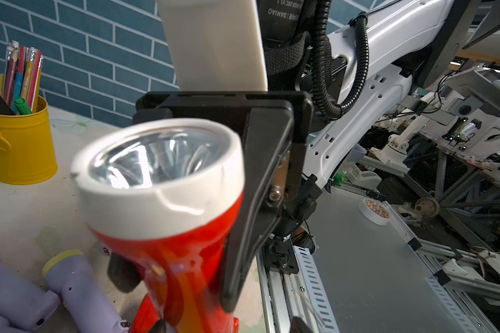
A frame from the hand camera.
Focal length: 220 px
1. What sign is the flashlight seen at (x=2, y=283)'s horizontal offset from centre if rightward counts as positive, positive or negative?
negative
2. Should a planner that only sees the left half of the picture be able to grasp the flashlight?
yes
